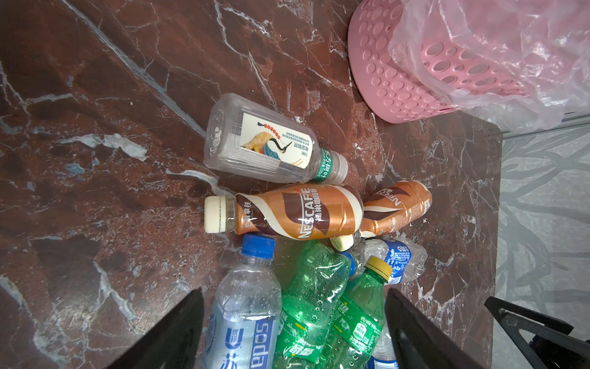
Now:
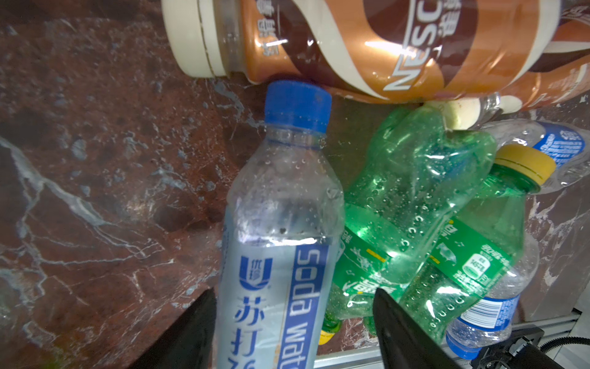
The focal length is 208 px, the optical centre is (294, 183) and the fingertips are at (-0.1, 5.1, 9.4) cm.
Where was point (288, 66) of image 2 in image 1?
[254, 229]
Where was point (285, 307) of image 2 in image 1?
[248, 361]
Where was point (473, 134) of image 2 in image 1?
[342, 255]
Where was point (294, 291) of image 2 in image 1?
[254, 350]
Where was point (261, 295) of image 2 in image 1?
[236, 352]
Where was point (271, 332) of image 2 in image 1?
out of view
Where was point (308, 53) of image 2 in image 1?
[264, 222]
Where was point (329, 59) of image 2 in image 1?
[271, 226]
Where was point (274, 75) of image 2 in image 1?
[248, 232]
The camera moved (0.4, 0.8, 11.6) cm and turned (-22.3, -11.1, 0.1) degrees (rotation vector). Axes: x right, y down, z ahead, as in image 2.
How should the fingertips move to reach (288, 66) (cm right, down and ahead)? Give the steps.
Match in image 1: (254, 229)
Lens distortion: small, but non-square pixels can throw off triangulation
Estimated depth ≈ 8.8 cm
Right of the camera ≈ -0.2 cm
Down from the camera ≈ -4.6 cm
Offset = (right, down, depth) - fingertips = (-0.2, -4.6, 8.8) - (-0.1, 5.1, 9.4) = (-0.1, -9.7, -0.6) cm
Between the fingers? no
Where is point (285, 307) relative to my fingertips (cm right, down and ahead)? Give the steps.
Match in image 1: (248, 361)
Lens distortion: small, but non-square pixels can throw off triangulation
Estimated depth ≈ 9.2 cm
Right of the camera ≈ -0.4 cm
Down from the camera ≈ 5.2 cm
Offset = (right, down, depth) - fingertips = (-0.4, 5.2, 9.2) - (-0.1, 5.1, 9.4) = (-0.3, 0.1, -0.2) cm
Between the fingers? yes
